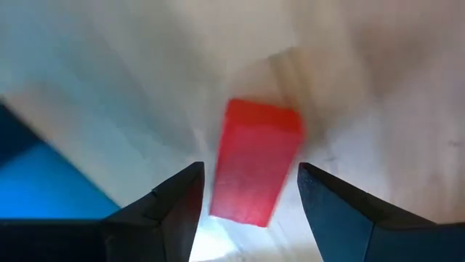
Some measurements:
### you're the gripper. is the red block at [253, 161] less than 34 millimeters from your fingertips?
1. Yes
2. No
1

